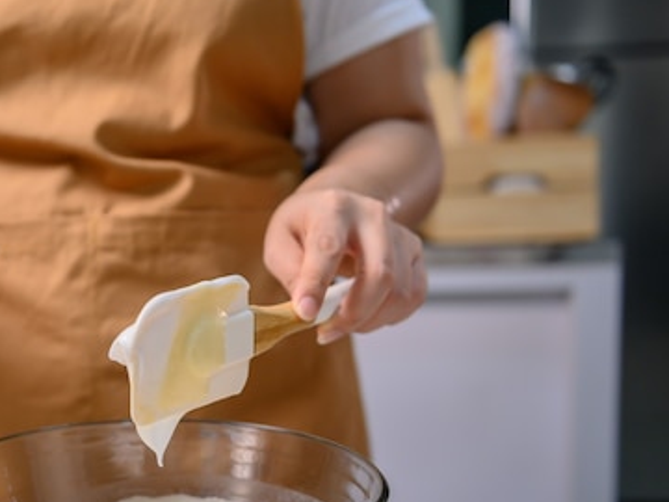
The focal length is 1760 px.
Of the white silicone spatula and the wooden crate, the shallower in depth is the white silicone spatula.
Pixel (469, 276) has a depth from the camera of 1.92 meters.
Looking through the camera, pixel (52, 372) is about 1.17 meters away.
